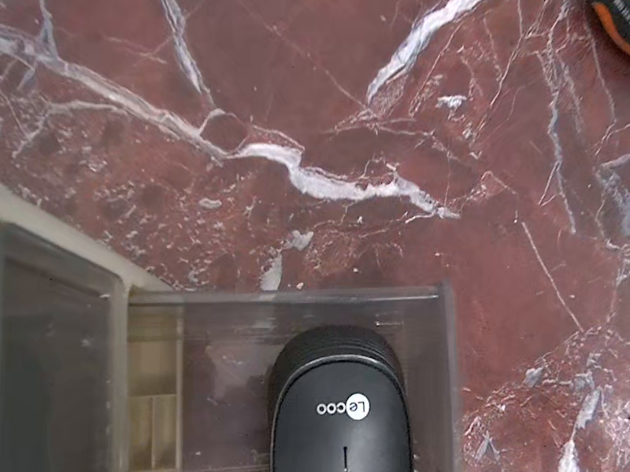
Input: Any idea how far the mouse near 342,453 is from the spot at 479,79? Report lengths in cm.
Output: 19.6 cm
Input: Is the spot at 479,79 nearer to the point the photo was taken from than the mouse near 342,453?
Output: no
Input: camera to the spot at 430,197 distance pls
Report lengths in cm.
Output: 27.0 cm
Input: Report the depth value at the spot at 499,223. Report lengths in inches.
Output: 10.5 in
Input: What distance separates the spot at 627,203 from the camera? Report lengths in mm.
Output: 267 mm
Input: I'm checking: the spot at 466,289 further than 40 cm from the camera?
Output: no
